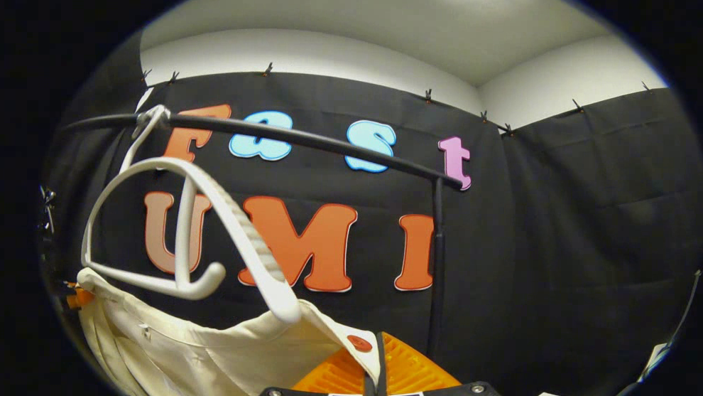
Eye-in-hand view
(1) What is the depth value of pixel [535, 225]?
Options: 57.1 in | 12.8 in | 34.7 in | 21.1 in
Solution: 34.7 in
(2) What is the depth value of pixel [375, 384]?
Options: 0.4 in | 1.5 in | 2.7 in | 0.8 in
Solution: 2.7 in
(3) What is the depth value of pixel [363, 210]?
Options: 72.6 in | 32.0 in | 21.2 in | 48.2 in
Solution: 32.0 in
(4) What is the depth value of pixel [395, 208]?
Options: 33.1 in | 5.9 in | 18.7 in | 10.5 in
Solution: 33.1 in
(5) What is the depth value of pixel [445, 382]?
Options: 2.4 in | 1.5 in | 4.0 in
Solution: 2.4 in
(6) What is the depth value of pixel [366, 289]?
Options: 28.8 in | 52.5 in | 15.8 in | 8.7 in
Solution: 28.8 in
